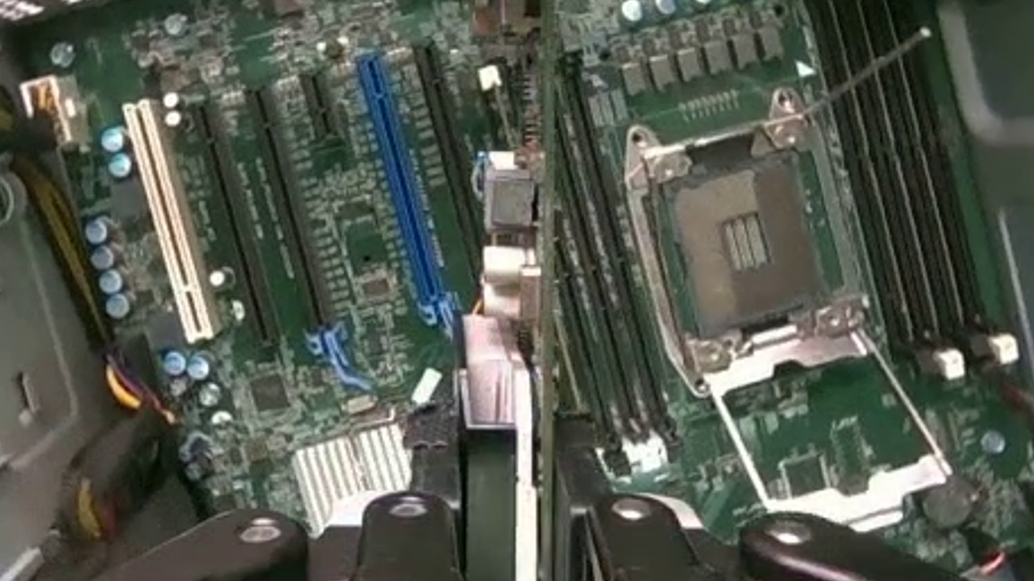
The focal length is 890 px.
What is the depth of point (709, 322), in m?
0.325
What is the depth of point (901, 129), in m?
0.326
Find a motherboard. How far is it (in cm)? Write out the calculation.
Location: (779, 295)
Endpoints: (155, 363), (962, 140)
Apparent size = sqrt((962 - 155)**2 + (363 - 140)**2) = 837 px
True size ~ 30.7 cm
Distance from the camera = focal length * true size / apparent size = 890 * 30.7 / 837 = 32.6 cm
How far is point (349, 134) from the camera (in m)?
0.321
